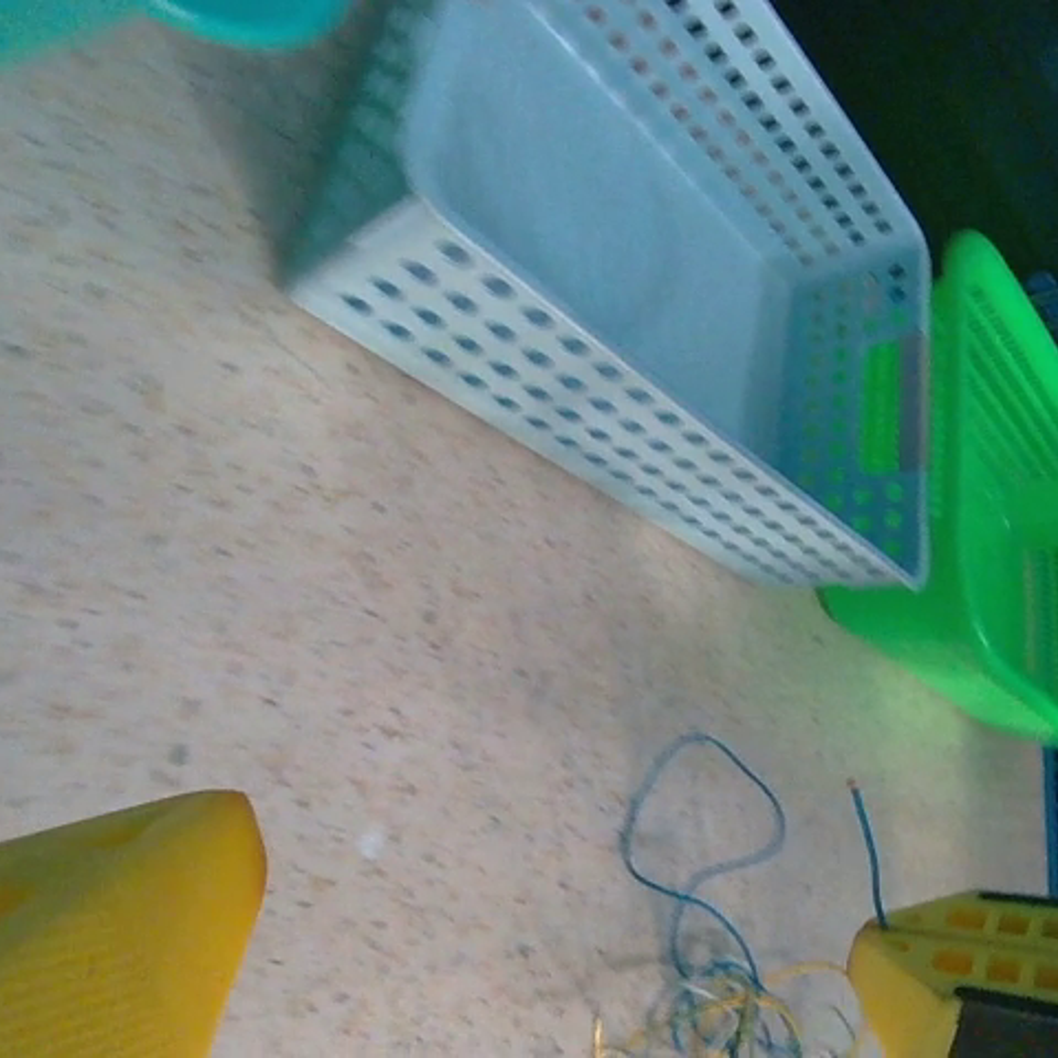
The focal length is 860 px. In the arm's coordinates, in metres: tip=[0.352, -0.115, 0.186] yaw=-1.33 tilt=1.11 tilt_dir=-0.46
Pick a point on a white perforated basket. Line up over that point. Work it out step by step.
White perforated basket: at (605, 219)
Going straight down, the gripper lands at: (76, 803)
Offset right in the image ~ 0.162 m
Offset up in the image ~ 0.245 m
Image right, in the arm's axes = (cos(yaw), sin(yaw)) = (cos(-1.33), sin(-1.33)) = (0.238, -0.971)
Image up, in the arm's axes = (-sin(yaw), cos(yaw)) = (0.971, 0.238)
Move = offset right * image right + offset up * image up = 0.162 * (0.238, -0.971) + 0.245 * (0.971, 0.238) = (0.276, -0.099) m
Goal = tip + move = (0.352, -0.115) + (0.276, -0.099) = (0.628, -0.214) m
Length of the move = sqrt(0.276**2 + (-0.099)**2) = 0.293 m
Lined up already (within 0.02 m)? 0.293 >= 0.02, so no
